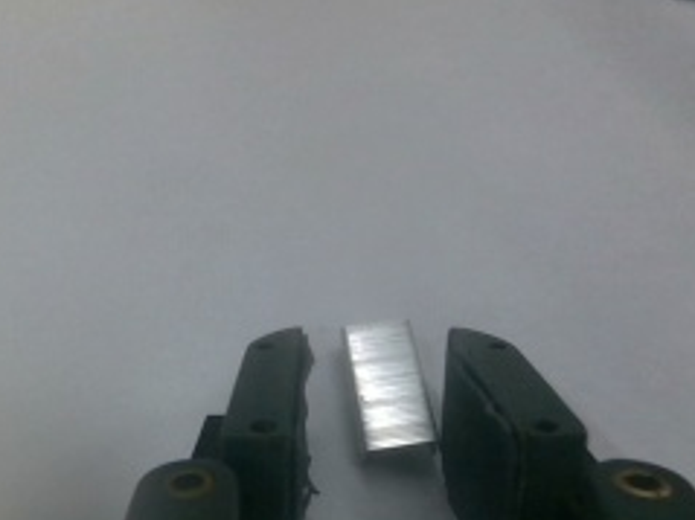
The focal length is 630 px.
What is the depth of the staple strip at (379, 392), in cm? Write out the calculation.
Actual span ≈ 1.1 cm
Edge pixels: (355, 396), (424, 385)
Span in pixels = √((424 - 355)² + (396 - 385)²) = 70 px
Depth = focal length · actual span / span in pixels = 630 · 1.1 / 70 = 9.9 cm
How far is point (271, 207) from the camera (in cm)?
13.9
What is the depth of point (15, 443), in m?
0.113
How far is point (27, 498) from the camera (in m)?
0.108
